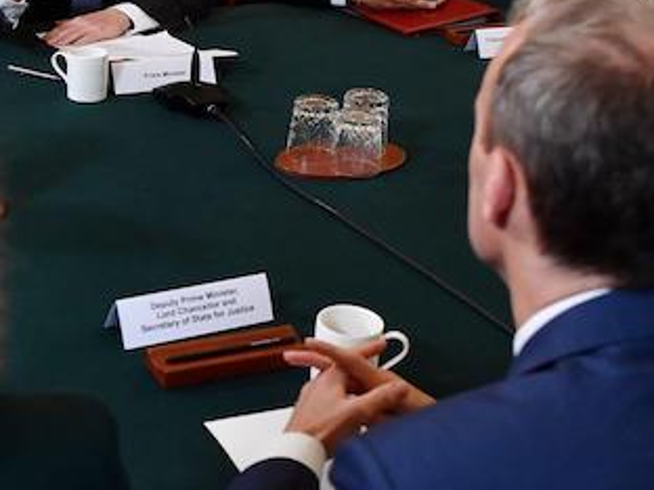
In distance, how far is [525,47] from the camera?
108 cm

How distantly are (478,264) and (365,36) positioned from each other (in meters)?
1.12

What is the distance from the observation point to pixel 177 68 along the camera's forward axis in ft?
7.85

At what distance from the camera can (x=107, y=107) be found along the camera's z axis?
7.44ft

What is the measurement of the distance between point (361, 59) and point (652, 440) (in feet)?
5.78

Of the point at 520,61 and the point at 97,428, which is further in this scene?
the point at 520,61

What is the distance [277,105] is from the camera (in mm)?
2344

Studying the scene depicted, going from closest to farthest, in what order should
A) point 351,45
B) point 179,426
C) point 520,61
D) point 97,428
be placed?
point 97,428 → point 520,61 → point 179,426 → point 351,45

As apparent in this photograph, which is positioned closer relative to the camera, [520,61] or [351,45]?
[520,61]

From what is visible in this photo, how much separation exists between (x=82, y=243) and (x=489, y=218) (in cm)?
79

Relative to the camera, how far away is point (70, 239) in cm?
177

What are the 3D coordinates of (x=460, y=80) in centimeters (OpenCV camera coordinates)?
(26, -32, 256)

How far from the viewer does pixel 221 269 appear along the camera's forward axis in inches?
67.9

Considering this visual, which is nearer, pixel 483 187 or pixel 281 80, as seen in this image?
pixel 483 187

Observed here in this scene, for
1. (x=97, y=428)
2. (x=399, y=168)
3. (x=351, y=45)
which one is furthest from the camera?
(x=351, y=45)

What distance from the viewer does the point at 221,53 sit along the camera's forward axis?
99.2 inches

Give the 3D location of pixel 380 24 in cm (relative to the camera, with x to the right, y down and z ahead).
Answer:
(12, -49, 289)

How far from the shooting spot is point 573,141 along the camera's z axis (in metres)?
1.04

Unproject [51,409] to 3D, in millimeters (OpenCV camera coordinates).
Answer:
(-193, 116, 899)

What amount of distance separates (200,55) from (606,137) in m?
1.50

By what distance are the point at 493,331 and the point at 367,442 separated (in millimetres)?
687

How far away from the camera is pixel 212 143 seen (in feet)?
7.06

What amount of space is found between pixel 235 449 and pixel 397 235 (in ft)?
2.01
